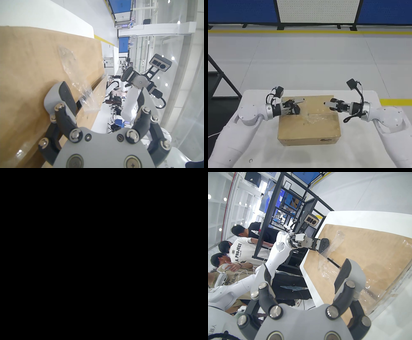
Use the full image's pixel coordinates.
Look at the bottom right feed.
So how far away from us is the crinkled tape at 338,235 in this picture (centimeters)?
Close to 26.2 cm.
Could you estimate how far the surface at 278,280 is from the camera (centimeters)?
The depth is 94.2 cm.
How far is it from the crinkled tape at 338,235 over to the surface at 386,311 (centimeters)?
approx 28.6 cm
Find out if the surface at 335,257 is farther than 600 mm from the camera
no
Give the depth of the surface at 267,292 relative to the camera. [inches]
Its depth is about 2.8 in.
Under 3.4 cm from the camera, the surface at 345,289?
no
